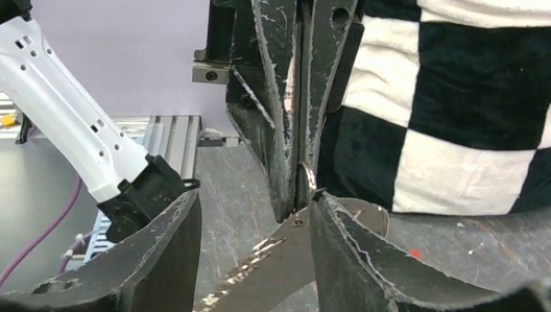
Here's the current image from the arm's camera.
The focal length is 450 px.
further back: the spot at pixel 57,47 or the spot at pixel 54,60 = The spot at pixel 57,47.
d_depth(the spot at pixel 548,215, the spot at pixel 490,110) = 13 centimeters.
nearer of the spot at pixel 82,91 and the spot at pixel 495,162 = The spot at pixel 82,91.
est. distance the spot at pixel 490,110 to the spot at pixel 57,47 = 64 centimeters.
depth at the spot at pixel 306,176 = 17 centimeters.
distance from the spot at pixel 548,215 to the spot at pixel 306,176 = 63 centimeters.
